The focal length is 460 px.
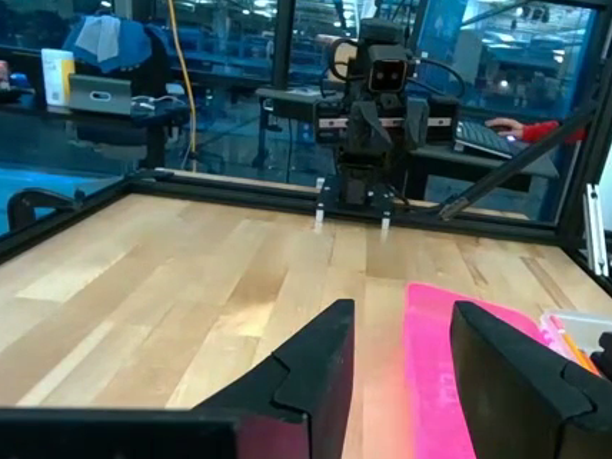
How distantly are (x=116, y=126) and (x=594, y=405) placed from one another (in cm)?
204.3

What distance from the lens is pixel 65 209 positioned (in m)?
0.643

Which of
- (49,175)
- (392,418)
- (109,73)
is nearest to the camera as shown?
(392,418)

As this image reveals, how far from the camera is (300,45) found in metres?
2.605

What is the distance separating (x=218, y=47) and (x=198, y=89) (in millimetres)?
288

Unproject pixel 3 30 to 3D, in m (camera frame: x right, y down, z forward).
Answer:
(-1.776, -1.177, 2.999)

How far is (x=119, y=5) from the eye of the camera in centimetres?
296.3

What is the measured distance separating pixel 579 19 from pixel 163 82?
2629 millimetres

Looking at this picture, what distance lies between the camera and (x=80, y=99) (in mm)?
1900

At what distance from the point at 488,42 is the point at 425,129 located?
2685 millimetres

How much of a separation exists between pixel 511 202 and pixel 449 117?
403 millimetres

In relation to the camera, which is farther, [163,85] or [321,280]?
[163,85]

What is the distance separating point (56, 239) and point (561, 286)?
0.647 metres

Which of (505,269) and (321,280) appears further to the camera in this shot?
(505,269)

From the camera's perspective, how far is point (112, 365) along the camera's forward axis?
377 mm

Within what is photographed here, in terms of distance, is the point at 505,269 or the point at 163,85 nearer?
the point at 505,269

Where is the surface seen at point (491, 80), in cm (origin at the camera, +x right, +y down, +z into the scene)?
(119.6, -96.1, 288.1)

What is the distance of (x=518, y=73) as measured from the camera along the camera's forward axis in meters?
2.852

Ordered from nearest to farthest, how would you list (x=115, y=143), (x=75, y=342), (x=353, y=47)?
(x=75, y=342)
(x=353, y=47)
(x=115, y=143)

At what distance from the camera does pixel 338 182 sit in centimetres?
76.0

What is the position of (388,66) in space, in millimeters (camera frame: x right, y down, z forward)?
(100, -196, 554)

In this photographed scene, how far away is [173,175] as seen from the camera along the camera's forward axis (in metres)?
0.861

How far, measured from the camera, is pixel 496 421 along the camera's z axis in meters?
0.074
